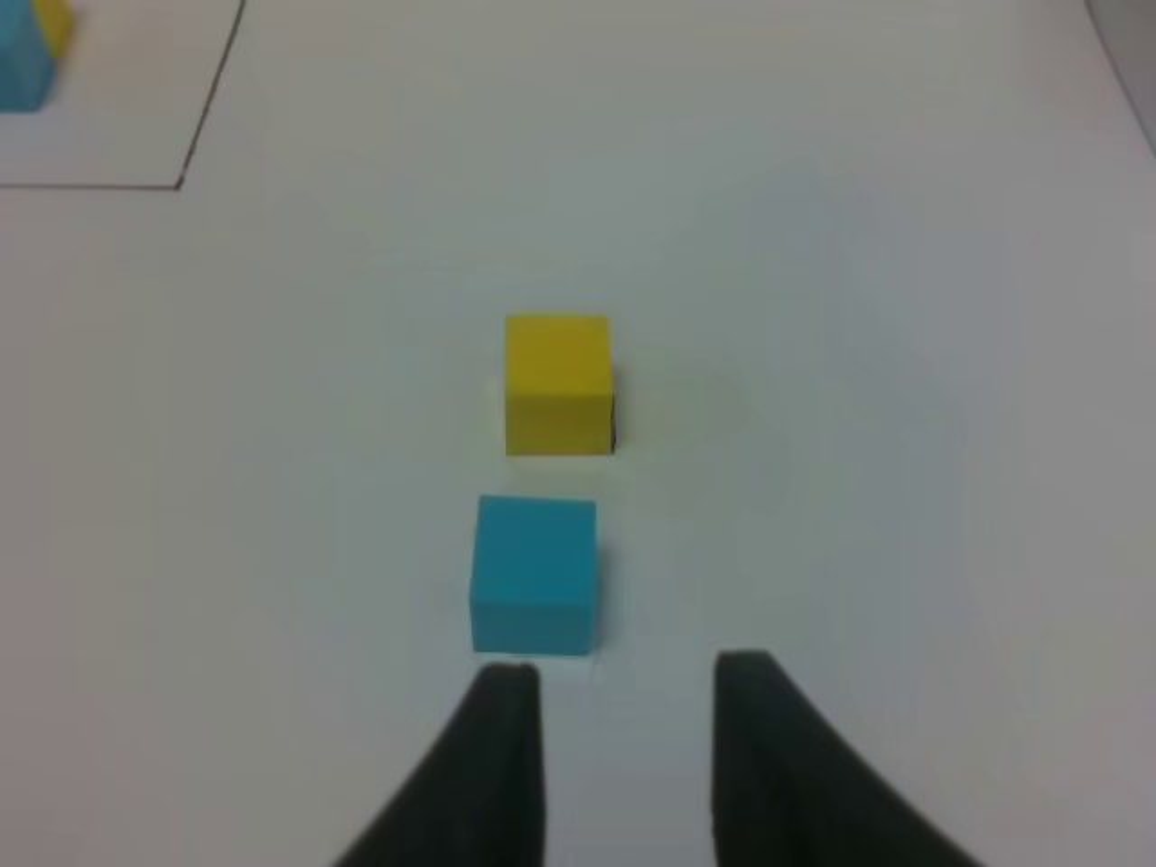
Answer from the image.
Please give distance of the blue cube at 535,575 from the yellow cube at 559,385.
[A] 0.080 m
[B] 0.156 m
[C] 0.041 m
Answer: [A]
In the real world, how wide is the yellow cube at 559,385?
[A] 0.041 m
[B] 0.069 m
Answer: [A]
